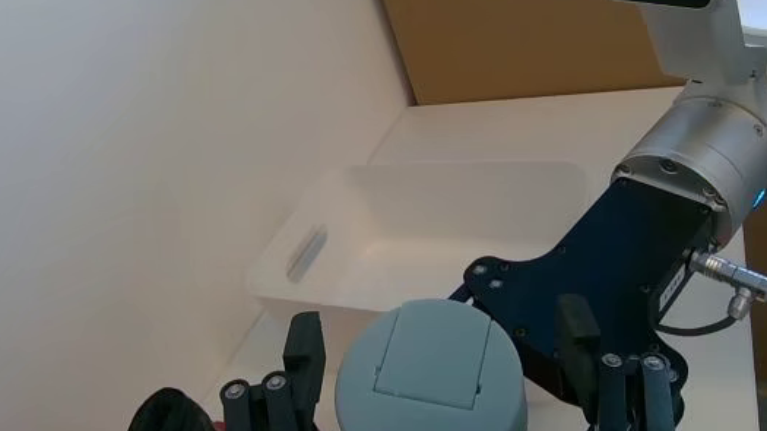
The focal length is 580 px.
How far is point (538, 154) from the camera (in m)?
0.780
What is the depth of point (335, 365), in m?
0.540
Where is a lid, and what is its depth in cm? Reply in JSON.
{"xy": [431, 377], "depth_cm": 15.8}
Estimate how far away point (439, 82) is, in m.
0.957
